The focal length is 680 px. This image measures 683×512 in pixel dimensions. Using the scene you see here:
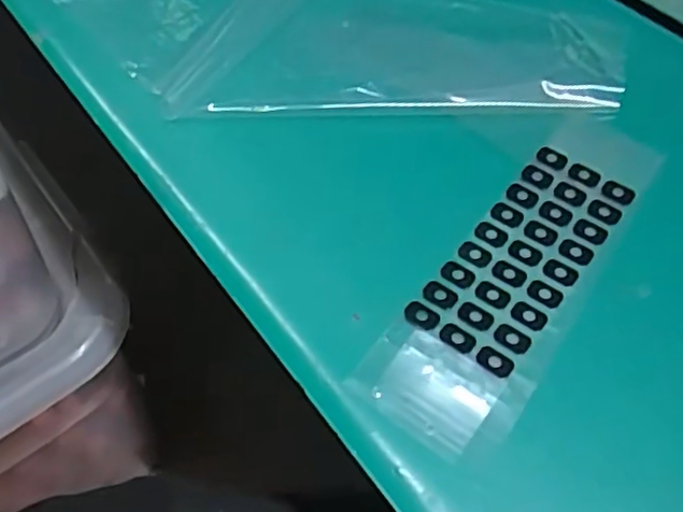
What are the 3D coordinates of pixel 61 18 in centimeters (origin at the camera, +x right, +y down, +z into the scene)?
(-13.6, -11.5, 32.8)

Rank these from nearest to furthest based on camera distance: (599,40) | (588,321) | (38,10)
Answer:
(588,321), (599,40), (38,10)

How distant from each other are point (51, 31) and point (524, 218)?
237 mm

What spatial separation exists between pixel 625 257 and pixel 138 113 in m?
0.196

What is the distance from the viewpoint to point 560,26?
0.307 m

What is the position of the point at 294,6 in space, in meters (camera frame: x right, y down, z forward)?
(-0.022, -0.118, 0.321)

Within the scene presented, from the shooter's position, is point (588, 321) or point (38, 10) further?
point (38, 10)

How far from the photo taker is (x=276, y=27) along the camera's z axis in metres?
0.315

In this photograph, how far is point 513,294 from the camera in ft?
0.732

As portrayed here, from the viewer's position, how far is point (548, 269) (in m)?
0.228

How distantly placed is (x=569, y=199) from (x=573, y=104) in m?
0.052

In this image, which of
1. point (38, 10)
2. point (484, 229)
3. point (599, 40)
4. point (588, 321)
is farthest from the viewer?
point (38, 10)

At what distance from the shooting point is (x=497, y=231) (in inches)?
9.34

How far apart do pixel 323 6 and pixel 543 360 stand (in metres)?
0.200

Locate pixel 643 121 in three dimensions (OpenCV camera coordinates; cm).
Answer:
(12.2, -5.4, 27.4)

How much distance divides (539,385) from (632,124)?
130 mm

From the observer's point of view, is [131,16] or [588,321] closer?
[588,321]

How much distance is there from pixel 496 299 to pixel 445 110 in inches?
3.52

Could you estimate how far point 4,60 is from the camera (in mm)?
609

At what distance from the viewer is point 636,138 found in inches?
10.74

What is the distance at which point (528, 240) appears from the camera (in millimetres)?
236

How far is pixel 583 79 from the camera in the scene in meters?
0.278

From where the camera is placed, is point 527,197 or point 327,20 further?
point 327,20
